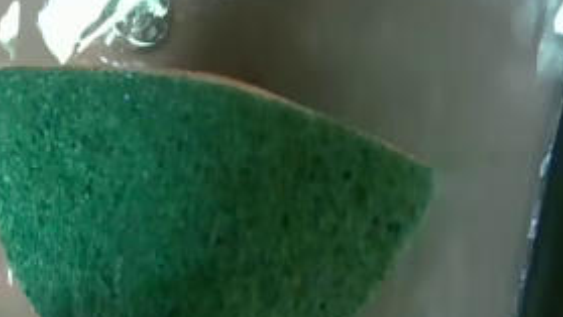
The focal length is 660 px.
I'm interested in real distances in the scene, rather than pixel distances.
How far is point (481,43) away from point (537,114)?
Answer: 2.1 cm
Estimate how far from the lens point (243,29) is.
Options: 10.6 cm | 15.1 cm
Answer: 15.1 cm
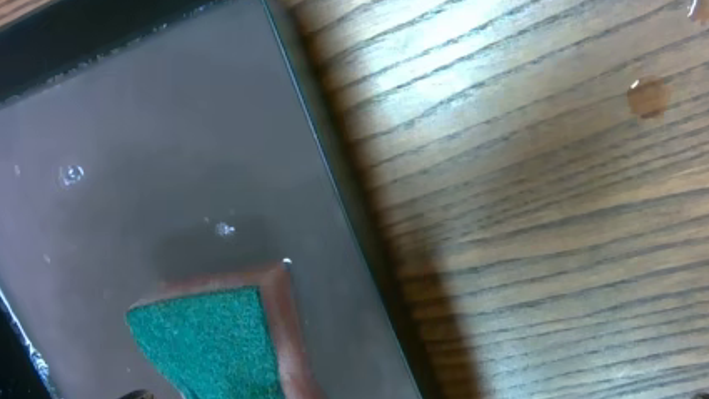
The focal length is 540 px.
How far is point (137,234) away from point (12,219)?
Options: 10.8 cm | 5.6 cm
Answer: 5.6 cm
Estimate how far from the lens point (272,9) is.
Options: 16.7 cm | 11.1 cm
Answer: 16.7 cm
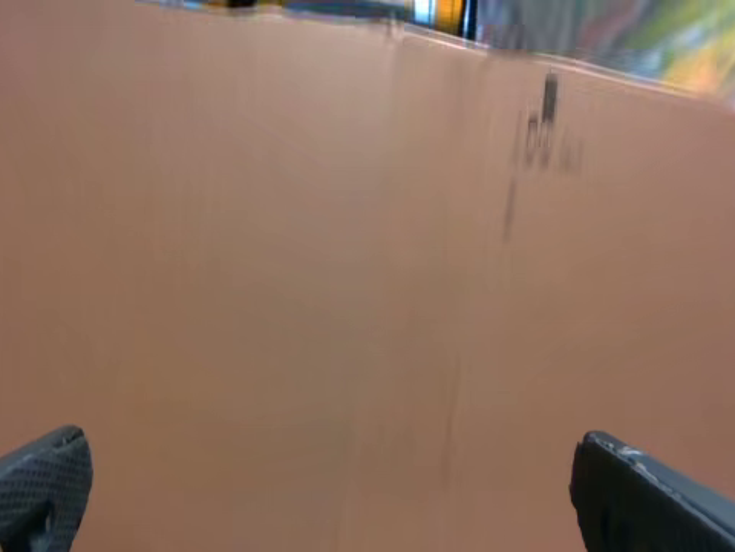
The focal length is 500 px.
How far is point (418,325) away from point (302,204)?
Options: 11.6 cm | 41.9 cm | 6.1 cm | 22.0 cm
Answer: 22.0 cm
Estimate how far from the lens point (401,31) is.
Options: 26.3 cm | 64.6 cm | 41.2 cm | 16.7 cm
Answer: 64.6 cm
